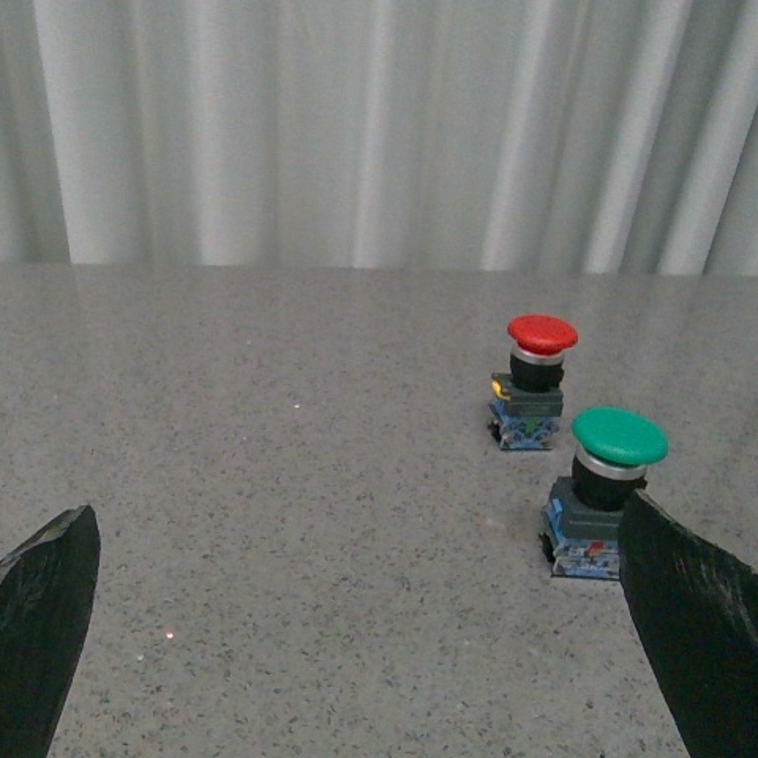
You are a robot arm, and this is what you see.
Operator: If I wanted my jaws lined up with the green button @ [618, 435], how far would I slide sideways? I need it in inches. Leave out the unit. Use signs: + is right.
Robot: 5.2
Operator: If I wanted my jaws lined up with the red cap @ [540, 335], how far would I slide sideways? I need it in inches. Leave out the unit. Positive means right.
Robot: 5.2
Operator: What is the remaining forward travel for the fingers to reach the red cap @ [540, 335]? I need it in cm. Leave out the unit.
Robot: 24.3
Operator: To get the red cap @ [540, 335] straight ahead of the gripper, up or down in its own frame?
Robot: down
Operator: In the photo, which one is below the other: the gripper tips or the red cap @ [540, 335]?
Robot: the gripper tips
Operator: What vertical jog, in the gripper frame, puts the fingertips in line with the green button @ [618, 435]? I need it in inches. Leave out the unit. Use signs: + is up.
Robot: -3.2
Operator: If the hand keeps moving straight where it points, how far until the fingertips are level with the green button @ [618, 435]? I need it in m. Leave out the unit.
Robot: 0.144
